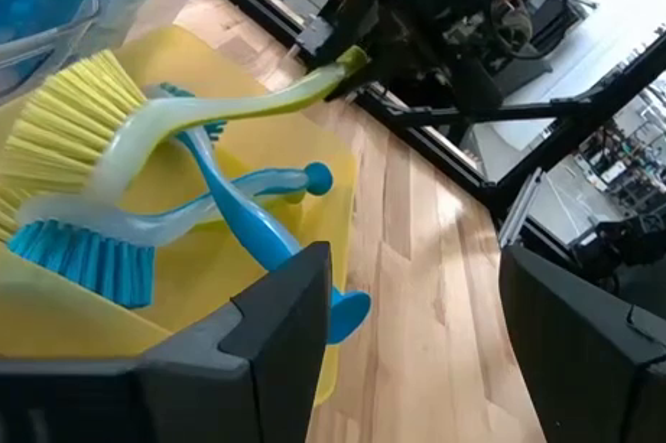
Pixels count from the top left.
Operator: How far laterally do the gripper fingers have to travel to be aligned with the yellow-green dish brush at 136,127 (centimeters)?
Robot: left: 12.1 centimeters
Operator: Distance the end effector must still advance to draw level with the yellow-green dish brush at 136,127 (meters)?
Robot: 0.108 meters
